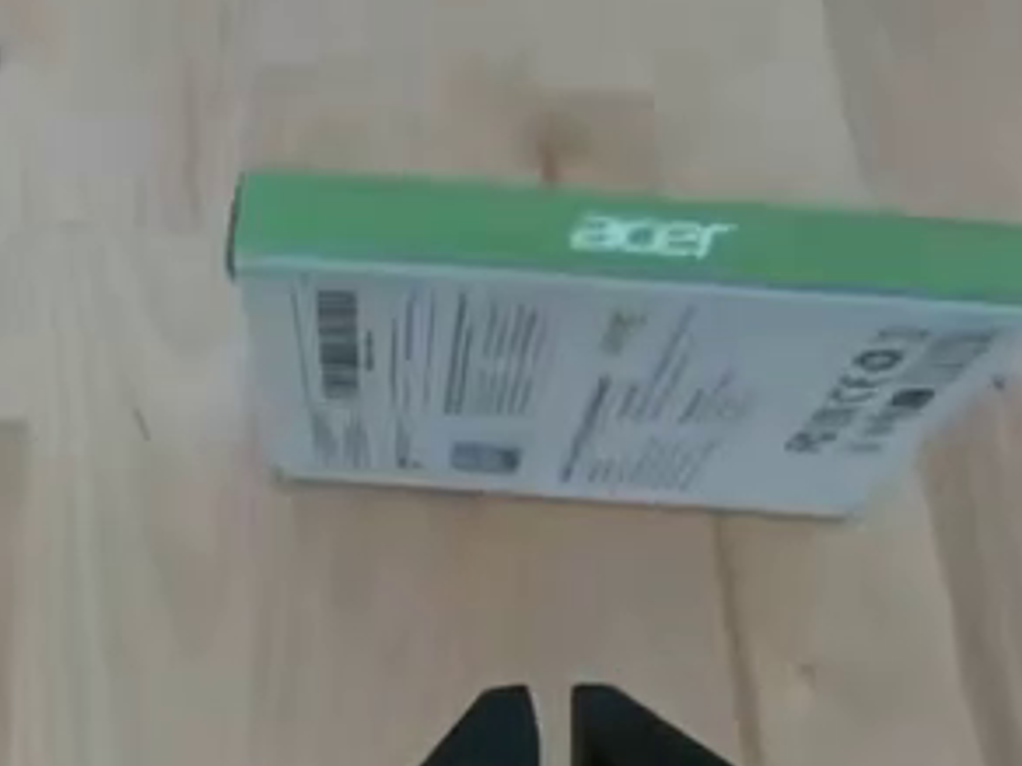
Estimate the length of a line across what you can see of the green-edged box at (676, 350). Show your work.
Real size ≈ 10.9 cm
Edge pixels: (245, 320), (999, 374)
Size in pixels = sqrt((999 - 245)^2 + (374 - 320)^2) = 756 px
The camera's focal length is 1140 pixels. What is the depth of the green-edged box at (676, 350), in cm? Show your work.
Distance = focal length * real size / size in pixels = 1140 * 10.9 / 756 = 16.4 cm
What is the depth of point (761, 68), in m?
0.263
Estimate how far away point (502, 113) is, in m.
0.255
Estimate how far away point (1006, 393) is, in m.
0.238
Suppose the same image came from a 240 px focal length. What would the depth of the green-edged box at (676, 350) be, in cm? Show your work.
Distance = focal length * real size / size in pixels = 240 * 10.9 / 756 = 3.5 cm
